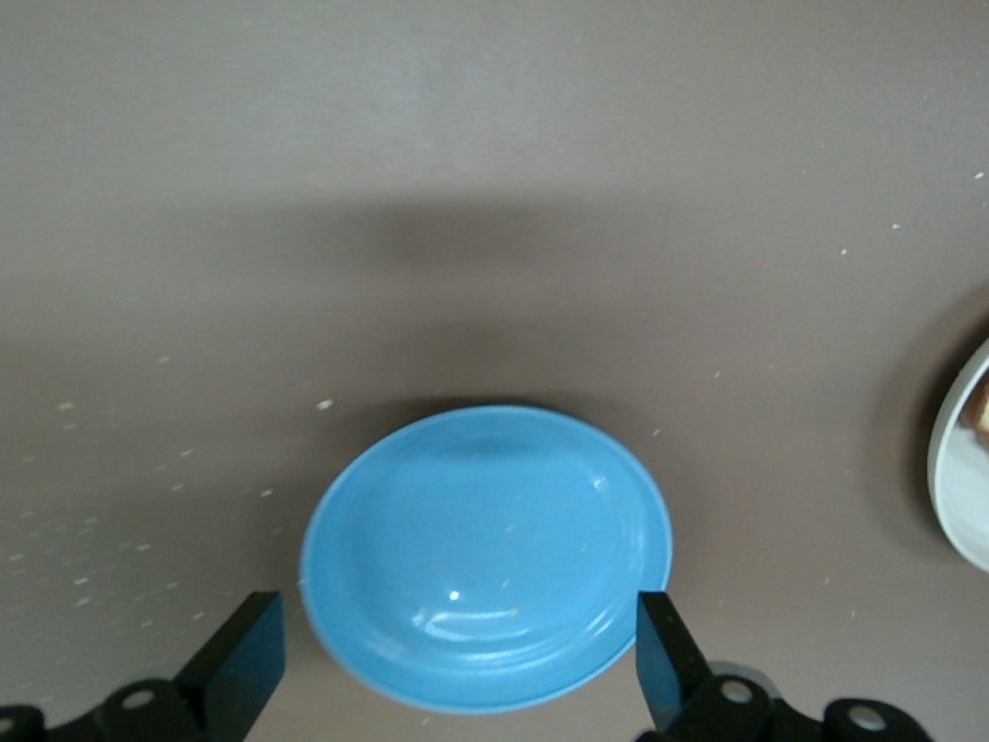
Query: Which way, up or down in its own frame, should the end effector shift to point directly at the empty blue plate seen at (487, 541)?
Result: Shift down.
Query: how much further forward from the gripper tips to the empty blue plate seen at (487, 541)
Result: Looks like 174 millimetres.
